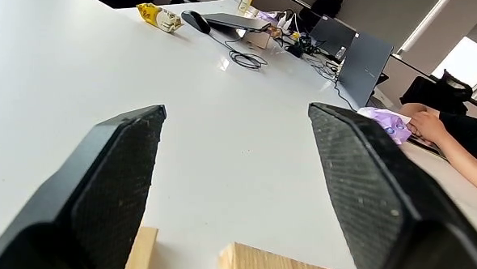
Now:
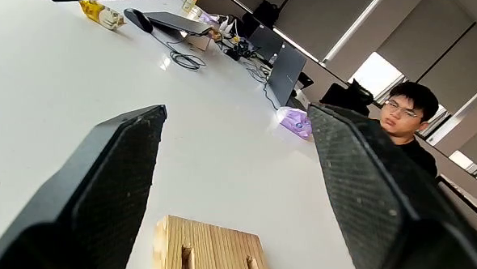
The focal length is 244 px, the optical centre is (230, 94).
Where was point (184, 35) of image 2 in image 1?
[243, 33]
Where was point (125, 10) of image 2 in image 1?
[183, 13]
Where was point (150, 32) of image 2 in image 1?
[208, 32]
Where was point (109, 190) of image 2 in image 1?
on the gripper
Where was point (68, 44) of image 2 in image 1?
[127, 48]
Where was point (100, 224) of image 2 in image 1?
on the gripper
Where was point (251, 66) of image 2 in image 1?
[317, 63]
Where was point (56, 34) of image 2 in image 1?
[116, 39]
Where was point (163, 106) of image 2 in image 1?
on the gripper
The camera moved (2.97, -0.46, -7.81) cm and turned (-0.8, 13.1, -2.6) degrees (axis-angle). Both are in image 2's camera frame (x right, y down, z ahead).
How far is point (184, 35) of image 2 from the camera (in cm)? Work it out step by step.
Same point in image 1: (243, 33)
Lens distortion: small
Corrected for the turn = (243, 33) rotated by (0.8, -13.1, 2.6) degrees = (190, 28)
Shift in y = 28 - 35 = -7 px, too small to triangulate
Depth ≈ 101.9 cm
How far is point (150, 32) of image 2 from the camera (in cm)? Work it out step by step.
Same point in image 1: (208, 32)
Lens distortion: small
Corrected for the turn = (208, 32) rotated by (0.8, -13.1, 2.6) degrees = (152, 23)
Shift in y = 23 - 32 = -9 px, too small to triangulate
Depth ≈ 80.4 cm
